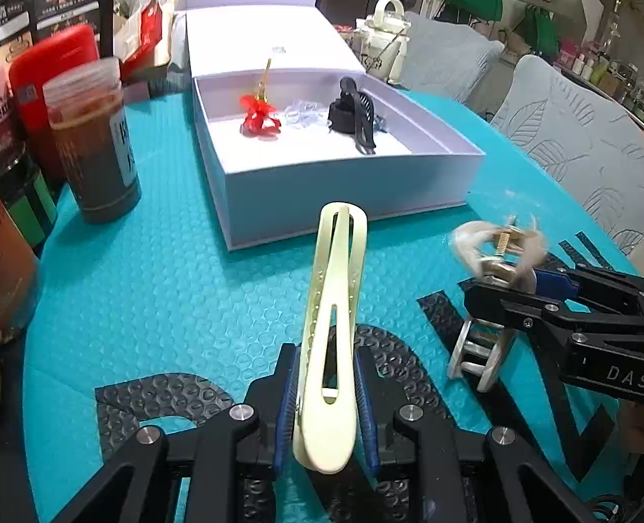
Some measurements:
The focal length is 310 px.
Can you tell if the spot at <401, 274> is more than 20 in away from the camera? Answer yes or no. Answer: no
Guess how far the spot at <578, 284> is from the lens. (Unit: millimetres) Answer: Around 139 mm.
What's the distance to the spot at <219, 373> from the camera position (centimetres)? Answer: Its depth is about 14.0 cm.
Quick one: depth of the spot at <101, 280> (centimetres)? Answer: It's about 16.3 cm away.
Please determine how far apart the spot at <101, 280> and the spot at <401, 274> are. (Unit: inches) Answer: My estimate is 7.9 in.
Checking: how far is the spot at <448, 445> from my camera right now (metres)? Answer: Depth: 0.062 m.
